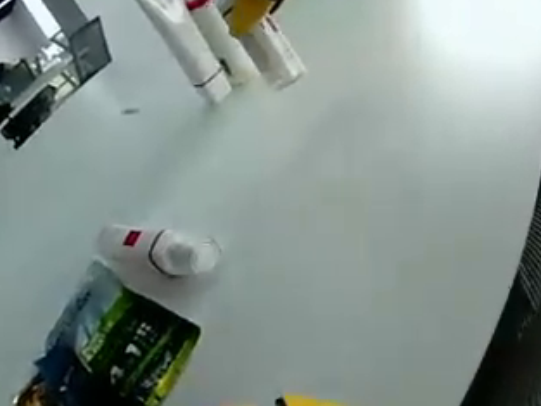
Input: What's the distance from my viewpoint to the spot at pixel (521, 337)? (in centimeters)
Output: ~14.2 centimeters
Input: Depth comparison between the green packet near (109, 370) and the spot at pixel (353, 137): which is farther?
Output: the spot at pixel (353, 137)
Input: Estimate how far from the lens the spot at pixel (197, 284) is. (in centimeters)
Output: ~25.1 centimeters
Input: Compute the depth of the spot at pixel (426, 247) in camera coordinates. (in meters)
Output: ~0.200 meters
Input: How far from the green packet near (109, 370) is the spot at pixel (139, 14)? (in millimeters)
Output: ~3047 millimeters
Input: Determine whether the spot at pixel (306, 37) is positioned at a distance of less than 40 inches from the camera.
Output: yes
